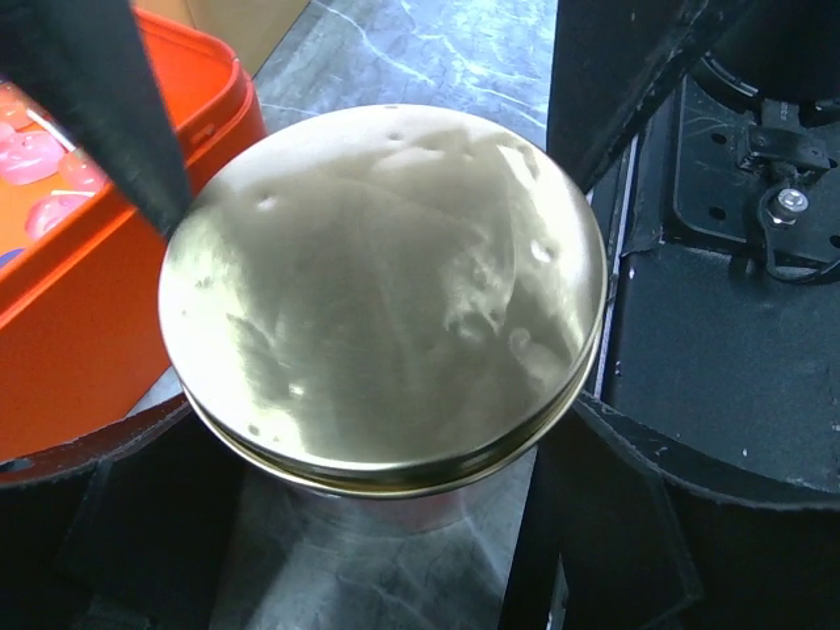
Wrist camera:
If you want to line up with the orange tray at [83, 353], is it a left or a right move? Left
